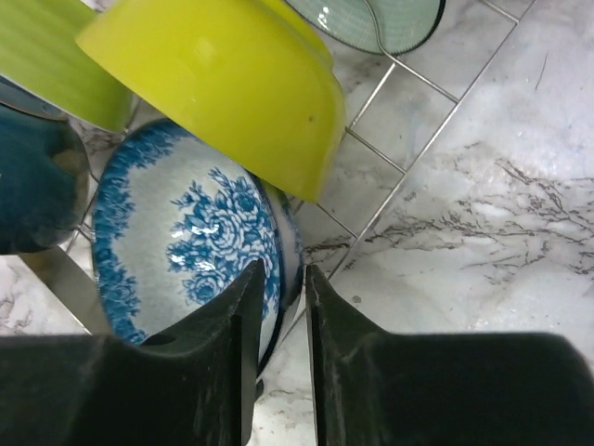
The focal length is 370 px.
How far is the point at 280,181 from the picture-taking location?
0.405 feet

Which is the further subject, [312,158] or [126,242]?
[126,242]

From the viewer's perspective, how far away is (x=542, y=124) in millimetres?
191

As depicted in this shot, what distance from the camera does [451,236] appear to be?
0.693 feet

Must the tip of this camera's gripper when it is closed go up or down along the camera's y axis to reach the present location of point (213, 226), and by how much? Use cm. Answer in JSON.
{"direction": "up", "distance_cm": 1.9}

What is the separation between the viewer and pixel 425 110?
0.211 m

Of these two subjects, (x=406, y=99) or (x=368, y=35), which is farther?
(x=406, y=99)

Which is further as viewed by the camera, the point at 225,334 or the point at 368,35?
the point at 368,35

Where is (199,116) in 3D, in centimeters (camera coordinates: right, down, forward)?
(-2.9, -3.2, 10.6)

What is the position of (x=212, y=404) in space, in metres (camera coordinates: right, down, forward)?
(-0.017, 0.035, 0.070)

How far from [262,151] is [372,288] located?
0.468ft

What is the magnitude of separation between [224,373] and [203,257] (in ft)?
0.364

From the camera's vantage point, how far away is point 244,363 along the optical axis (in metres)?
0.105

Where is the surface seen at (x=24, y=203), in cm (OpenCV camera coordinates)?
(-13.9, -1.1, 18.2)

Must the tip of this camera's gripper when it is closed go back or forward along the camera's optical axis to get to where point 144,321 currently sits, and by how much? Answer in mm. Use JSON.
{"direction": "forward", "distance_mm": 37}

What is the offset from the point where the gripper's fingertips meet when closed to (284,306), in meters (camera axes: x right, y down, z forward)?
(0.000, 0.013, -0.001)

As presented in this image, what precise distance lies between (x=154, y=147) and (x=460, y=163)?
0.163m

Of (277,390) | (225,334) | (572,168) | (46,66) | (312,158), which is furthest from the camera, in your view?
(277,390)

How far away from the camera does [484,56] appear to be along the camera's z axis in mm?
198

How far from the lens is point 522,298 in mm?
201

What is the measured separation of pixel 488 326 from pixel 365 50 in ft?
0.547

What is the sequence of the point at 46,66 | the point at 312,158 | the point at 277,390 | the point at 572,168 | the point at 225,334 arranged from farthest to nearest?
1. the point at 277,390
2. the point at 572,168
3. the point at 46,66
4. the point at 312,158
5. the point at 225,334

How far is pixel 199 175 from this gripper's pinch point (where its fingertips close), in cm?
6.4

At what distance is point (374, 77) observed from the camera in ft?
0.717

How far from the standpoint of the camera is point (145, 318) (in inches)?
7.37

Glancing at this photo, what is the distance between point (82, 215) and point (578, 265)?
292 mm

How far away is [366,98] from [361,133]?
0.021 meters
